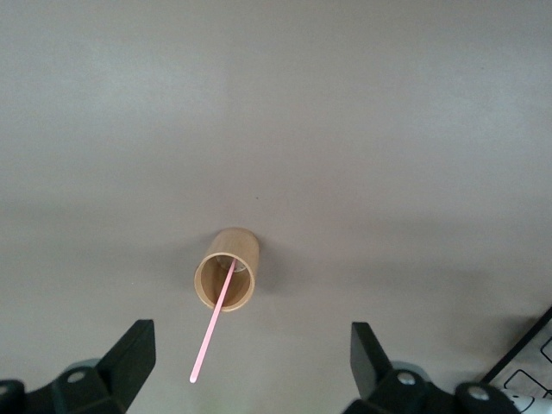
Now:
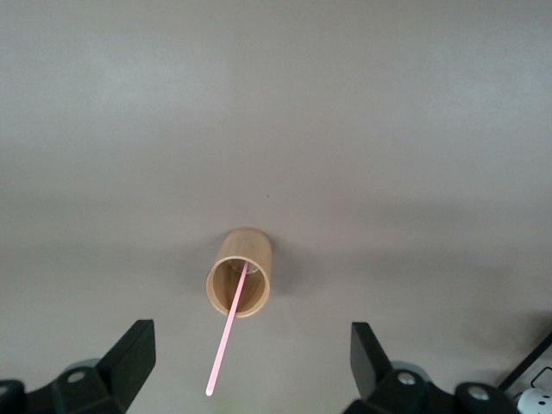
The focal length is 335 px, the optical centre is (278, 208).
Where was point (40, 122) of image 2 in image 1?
[41, 121]
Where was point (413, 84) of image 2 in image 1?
[396, 96]
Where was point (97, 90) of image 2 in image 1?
[98, 92]
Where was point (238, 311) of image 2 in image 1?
[224, 306]
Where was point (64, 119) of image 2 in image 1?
[65, 118]
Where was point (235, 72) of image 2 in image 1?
[229, 80]
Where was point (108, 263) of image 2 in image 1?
[101, 258]
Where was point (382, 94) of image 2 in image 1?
[367, 105]
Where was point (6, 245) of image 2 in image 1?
[3, 237]
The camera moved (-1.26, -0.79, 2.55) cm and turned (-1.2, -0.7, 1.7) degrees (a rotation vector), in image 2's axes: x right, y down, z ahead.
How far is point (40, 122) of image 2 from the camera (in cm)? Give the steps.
Match in image 1: (41, 121)
Lens distortion: small
Corrected for the turn = (41, 121) rotated by (1.2, 0.7, -1.7) degrees = (43, 121)
Shift in x = 43 − 40 = 3 px, too small to triangulate
Estimated depth ≈ 49.5 cm
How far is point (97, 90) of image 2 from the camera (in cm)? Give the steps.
Match in image 1: (98, 92)
Lens distortion: small
Corrected for the turn = (98, 92) rotated by (1.2, 0.7, -1.7) degrees = (98, 90)
Shift in x = 98 − 97 = 1 px, too small to triangulate
Estimated depth ≈ 48.2 cm
